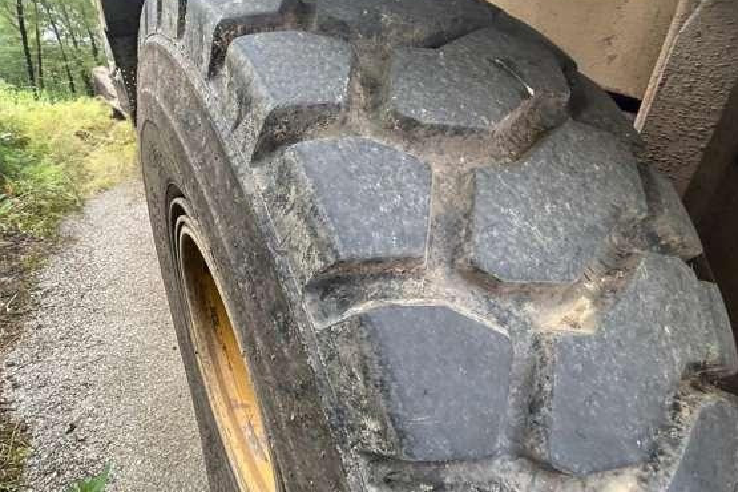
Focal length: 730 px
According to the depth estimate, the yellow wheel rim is 116.5 cm from the camera.
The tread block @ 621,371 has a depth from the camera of 69.1 cm.
